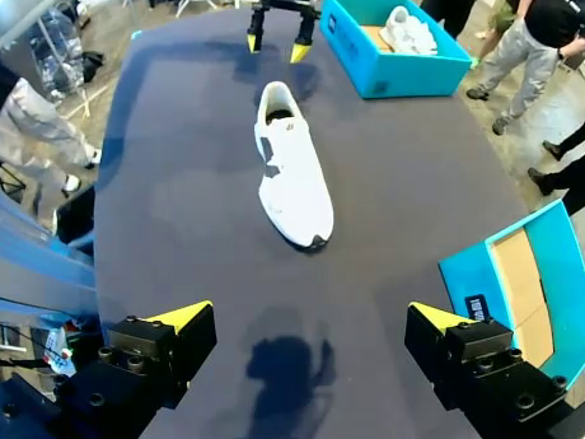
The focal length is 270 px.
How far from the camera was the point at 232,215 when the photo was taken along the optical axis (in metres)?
0.47

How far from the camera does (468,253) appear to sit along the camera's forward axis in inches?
13.92

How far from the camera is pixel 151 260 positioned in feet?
1.42

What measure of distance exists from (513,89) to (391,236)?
9.664ft

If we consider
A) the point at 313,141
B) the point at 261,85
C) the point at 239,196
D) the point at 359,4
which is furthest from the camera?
the point at 359,4

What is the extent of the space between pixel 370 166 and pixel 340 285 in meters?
0.24

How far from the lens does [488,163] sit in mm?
534

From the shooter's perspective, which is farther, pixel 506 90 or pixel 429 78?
pixel 506 90

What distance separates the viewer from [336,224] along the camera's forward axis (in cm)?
46.7

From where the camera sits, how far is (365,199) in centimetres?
48.6

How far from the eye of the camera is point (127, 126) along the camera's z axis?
0.53 metres

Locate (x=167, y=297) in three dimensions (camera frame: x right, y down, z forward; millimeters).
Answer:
(-216, 133, 411)

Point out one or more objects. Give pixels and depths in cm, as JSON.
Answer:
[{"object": "sneaker", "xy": [293, 164], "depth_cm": 40.2}]

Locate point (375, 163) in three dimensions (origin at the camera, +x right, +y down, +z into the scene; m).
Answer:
(0.168, -0.113, 0.514)

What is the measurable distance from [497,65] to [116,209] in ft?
8.00

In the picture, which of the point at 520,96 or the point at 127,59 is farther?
the point at 520,96

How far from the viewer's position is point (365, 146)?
52.8cm

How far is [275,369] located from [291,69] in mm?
663
